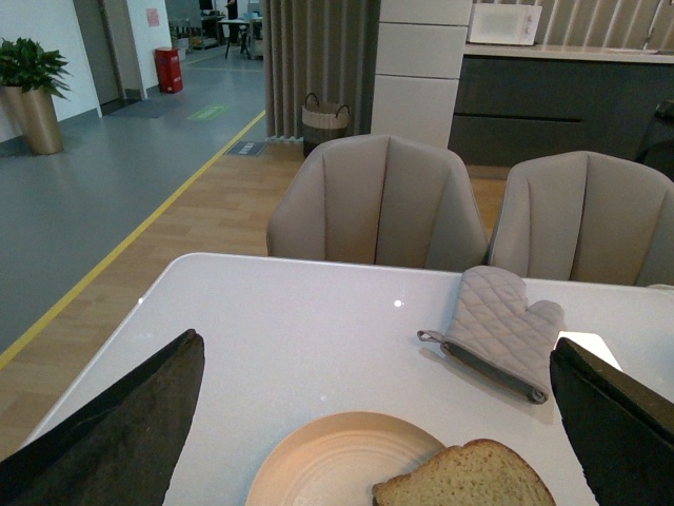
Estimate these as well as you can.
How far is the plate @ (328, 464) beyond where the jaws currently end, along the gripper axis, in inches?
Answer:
Roughly 7.7 inches ahead of the tips.
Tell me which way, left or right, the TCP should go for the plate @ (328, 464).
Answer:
Looks like left.
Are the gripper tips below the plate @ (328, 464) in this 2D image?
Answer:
No.
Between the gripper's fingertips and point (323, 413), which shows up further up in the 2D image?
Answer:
The gripper's fingertips are further up in the 2D image.
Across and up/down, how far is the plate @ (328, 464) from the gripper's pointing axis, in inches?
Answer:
Shift 0.7 inches to the left and 13.3 inches down.
